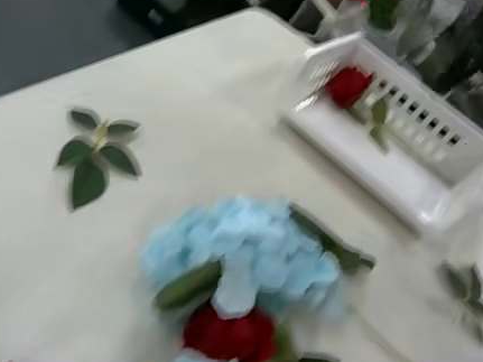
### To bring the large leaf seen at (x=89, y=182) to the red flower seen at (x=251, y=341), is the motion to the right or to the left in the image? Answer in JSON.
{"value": "right"}

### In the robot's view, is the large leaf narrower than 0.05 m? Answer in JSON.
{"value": true}

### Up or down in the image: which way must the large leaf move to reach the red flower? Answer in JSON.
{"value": "down"}

